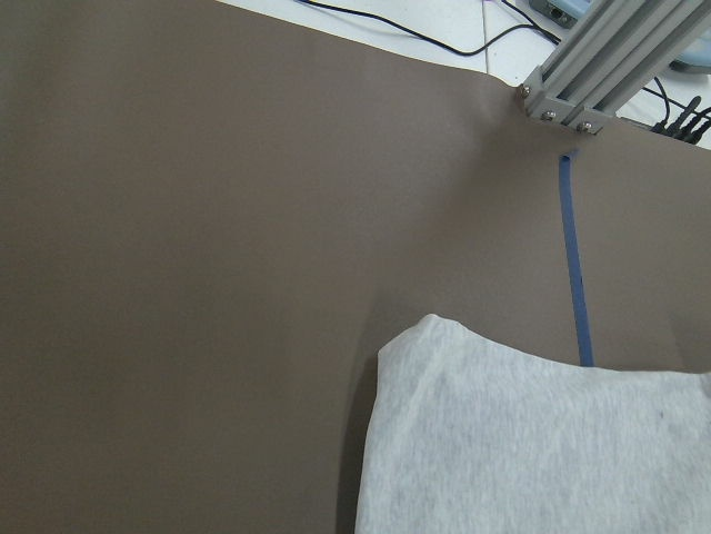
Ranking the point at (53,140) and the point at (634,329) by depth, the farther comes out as the point at (634,329).
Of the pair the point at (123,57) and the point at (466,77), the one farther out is the point at (466,77).
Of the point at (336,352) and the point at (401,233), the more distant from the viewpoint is the point at (401,233).
